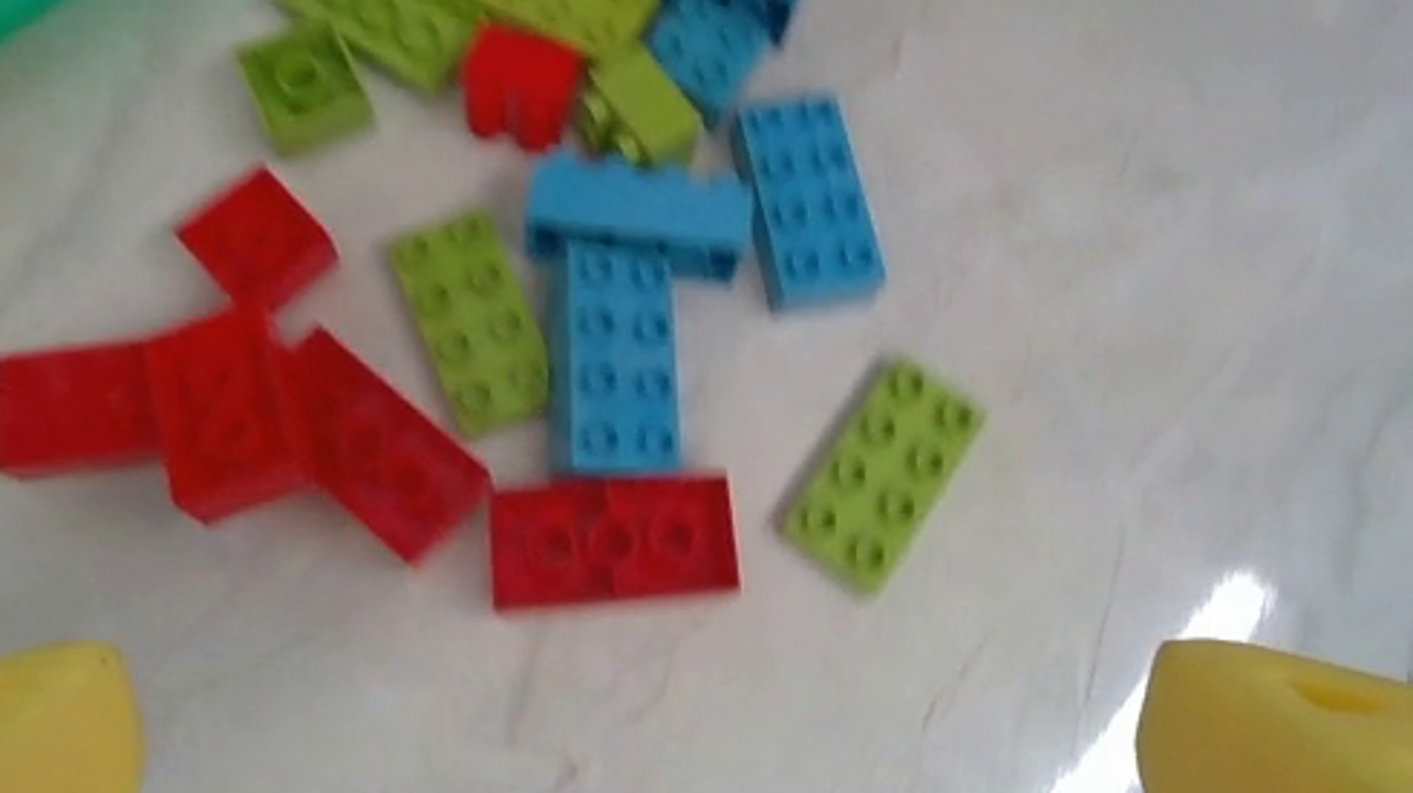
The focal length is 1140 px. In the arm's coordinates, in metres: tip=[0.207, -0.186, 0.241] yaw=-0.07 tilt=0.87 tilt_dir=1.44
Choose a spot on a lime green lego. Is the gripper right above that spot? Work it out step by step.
Lime green lego: pixel (860, 508)
Where the gripper would land: (568, 750)
Error right in the image ~ 0.080 m
Error up in the image ~ 0.062 m
Image right, in the arm's axes = (cos(yaw), sin(yaw)) = (cos(-0.07), sin(-0.07)) = (0.998, -0.070)
Image up, in the arm's axes = (-sin(yaw), cos(yaw)) = (0.070, 0.998)
Move = error right * image right + error up * image up = 0.080 * (0.998, -0.070) + 0.062 * (0.070, 0.998) = (0.084, 0.056) m
New position = tip + move = (0.207, -0.186) + (0.084, 0.056) = (0.291, -0.130) m
Length of the move = sqrt(0.084**2 + 0.056**2) = 0.101 m
Lined up (within 0.02 m)? 0.101 >= 0.02, so no
